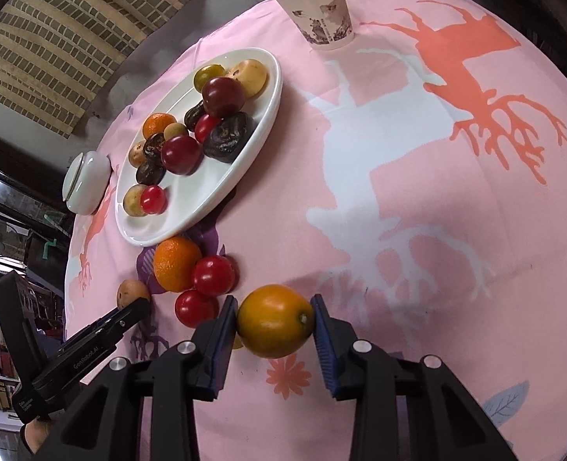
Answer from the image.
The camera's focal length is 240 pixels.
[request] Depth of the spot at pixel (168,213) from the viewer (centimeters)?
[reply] 23
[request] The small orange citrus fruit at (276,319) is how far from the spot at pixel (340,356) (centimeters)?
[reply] 4
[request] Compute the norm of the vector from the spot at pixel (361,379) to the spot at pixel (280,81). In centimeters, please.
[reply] 20
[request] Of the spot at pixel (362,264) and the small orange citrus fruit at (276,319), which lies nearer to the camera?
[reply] small orange citrus fruit at (276,319)
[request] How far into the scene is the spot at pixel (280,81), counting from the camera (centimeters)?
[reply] 17
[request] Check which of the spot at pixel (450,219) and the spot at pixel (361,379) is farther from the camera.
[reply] spot at pixel (450,219)
